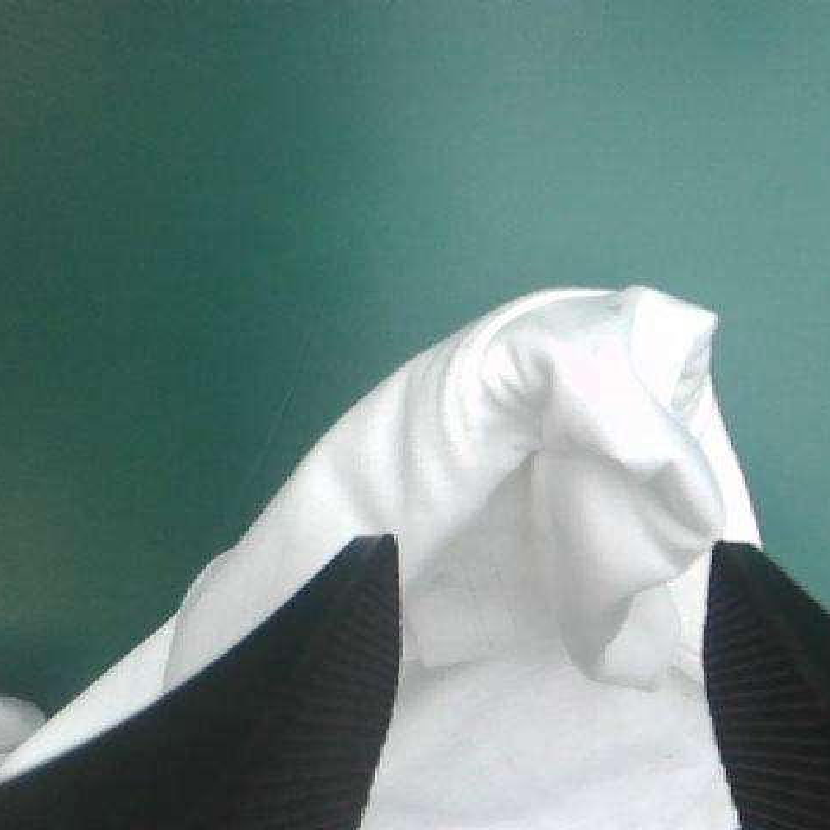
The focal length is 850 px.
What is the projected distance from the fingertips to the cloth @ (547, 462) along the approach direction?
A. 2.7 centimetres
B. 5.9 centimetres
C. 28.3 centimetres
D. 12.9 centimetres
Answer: A. 2.7 centimetres
